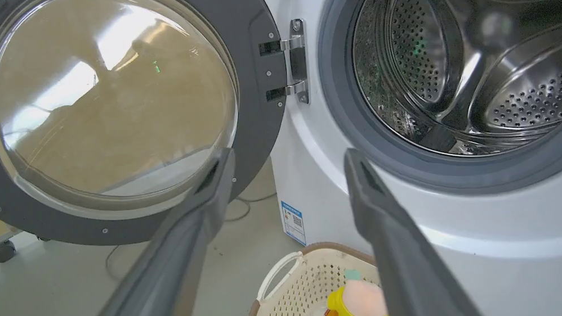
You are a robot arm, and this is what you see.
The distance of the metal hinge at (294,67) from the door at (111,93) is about 270 millimeters.
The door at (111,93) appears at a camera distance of 344 millimeters.
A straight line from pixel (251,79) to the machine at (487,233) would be 390 millimeters long.
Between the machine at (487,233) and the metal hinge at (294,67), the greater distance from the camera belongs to the metal hinge.
